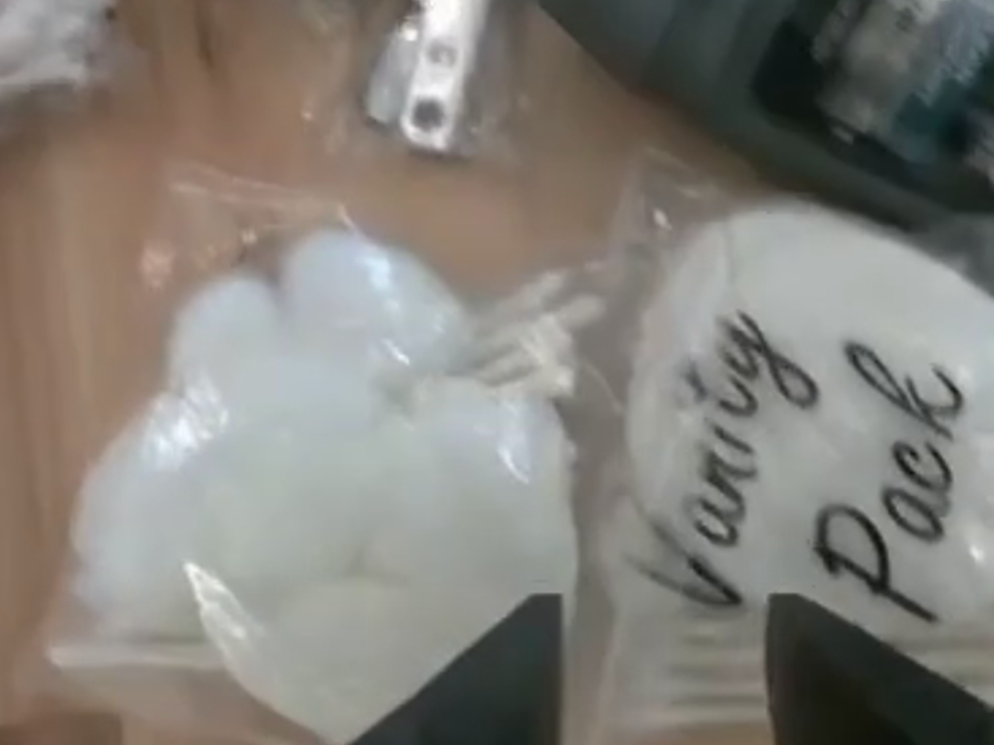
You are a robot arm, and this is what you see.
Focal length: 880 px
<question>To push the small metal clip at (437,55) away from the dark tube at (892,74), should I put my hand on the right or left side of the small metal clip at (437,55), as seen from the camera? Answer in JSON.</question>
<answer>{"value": "right"}</answer>
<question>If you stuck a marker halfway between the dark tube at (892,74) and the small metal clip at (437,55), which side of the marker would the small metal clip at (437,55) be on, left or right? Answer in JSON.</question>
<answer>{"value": "left"}</answer>
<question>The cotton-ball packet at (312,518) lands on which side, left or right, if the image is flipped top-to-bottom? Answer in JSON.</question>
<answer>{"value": "left"}</answer>
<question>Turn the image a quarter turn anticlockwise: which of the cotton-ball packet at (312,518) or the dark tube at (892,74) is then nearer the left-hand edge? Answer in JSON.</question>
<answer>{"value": "the dark tube"}</answer>
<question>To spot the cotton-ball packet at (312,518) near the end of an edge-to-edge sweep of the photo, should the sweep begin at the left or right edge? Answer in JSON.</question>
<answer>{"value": "right"}</answer>
